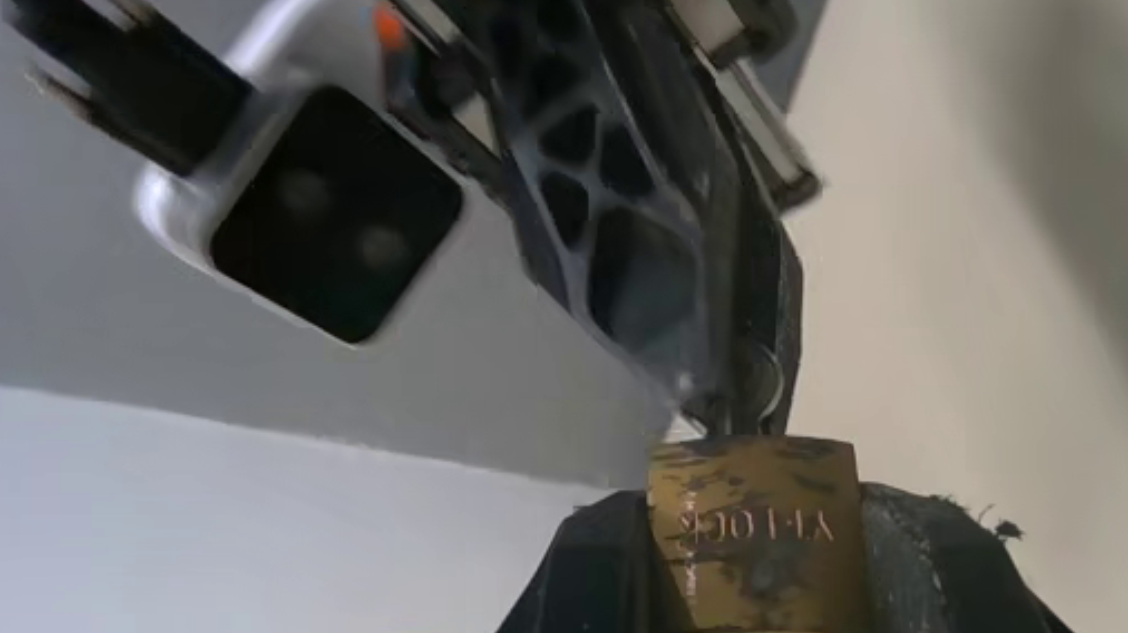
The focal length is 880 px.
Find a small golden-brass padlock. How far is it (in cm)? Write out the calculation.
Pixel: (756, 524)
Edges: (664, 550), (864, 547)
Size in pixels = √((864 - 664)² + (550 - 547)²) = 200 px
Physical size ≈ 2.1 cm
Distance from the camera = focal length × physical size / size in pixels = 880 × 2.1 / 200 = 9.2 cm
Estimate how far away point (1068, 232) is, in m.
0.236
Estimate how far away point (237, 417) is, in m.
0.851
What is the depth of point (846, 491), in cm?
9.4
